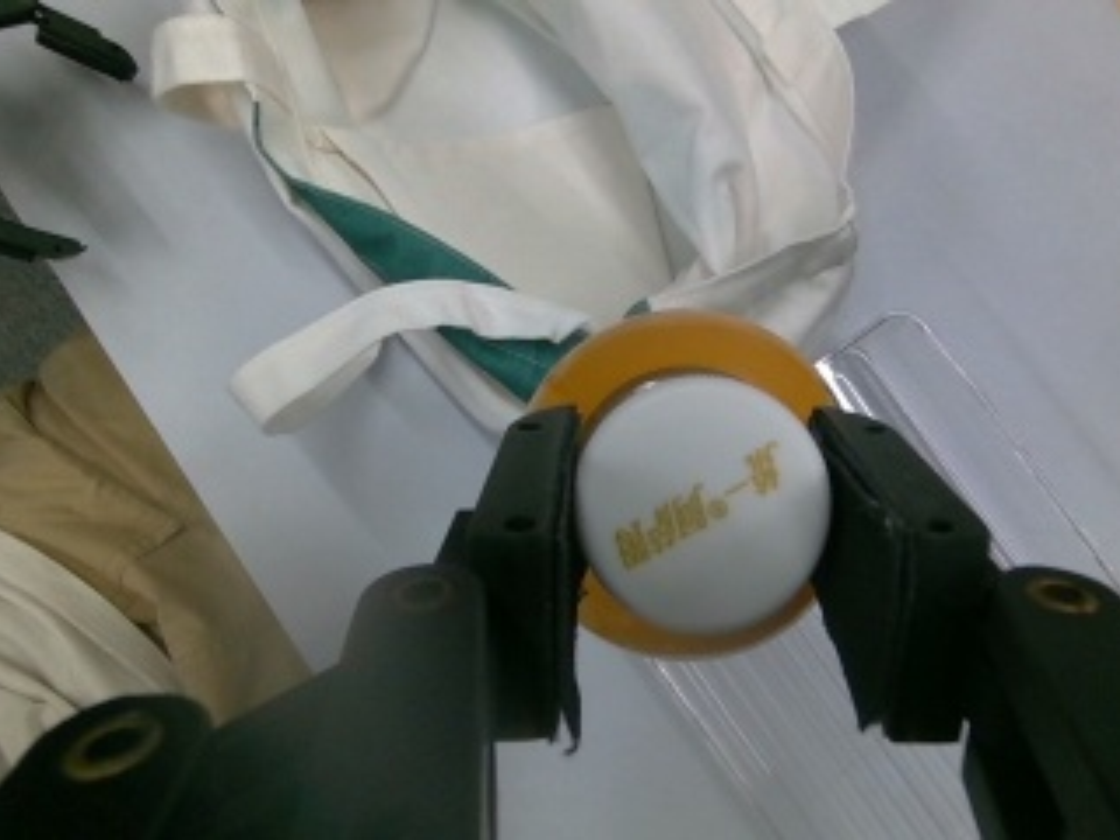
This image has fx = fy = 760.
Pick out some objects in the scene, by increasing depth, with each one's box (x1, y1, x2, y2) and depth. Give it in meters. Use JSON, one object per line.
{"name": "clear plastic tray", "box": [644, 315, 1110, 840], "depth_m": 0.352}
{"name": "white canvas tote bag", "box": [154, 0, 875, 430], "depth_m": 0.362}

